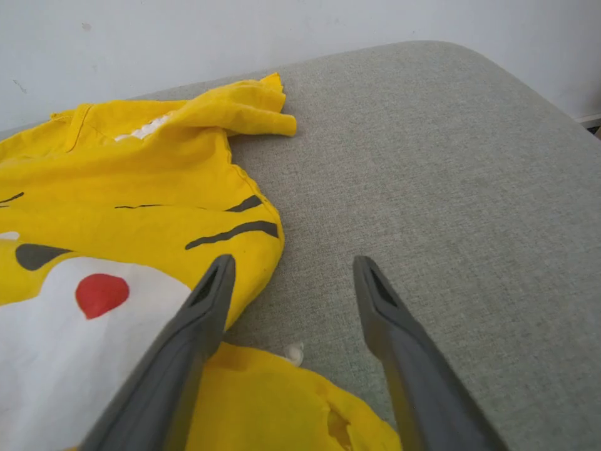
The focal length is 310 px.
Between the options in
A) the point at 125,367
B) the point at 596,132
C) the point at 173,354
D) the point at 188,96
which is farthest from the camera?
the point at 596,132

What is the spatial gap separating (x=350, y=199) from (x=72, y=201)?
0.180 meters

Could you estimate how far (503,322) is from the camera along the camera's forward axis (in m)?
0.141

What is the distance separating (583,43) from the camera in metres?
0.500

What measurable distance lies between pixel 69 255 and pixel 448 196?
0.201m

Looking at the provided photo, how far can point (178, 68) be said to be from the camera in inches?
16.41

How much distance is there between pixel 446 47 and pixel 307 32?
0.183m

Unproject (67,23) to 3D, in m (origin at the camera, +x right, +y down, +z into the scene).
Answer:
(-0.280, -0.242, 0.351)

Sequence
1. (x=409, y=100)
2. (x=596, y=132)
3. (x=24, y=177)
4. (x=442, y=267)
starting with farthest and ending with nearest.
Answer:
(x=596, y=132)
(x=409, y=100)
(x=24, y=177)
(x=442, y=267)

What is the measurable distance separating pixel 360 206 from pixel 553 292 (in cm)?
10.4

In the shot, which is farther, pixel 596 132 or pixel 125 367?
pixel 596 132

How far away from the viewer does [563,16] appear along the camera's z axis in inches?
18.07

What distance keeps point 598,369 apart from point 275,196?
17.6cm

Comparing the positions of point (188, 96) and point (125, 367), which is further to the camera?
point (188, 96)

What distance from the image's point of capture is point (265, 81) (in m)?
0.280

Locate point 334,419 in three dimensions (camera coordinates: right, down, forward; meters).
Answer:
(0.013, 0.074, 0.118)

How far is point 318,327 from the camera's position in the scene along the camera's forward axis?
0.142 m

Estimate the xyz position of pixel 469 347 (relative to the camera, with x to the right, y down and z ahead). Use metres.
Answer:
(0.073, 0.053, 0.135)

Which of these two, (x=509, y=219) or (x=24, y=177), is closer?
(x=509, y=219)

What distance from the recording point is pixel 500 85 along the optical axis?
0.276m

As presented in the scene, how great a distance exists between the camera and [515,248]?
0.164m

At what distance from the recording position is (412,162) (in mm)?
207

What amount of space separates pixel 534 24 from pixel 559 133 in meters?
0.372
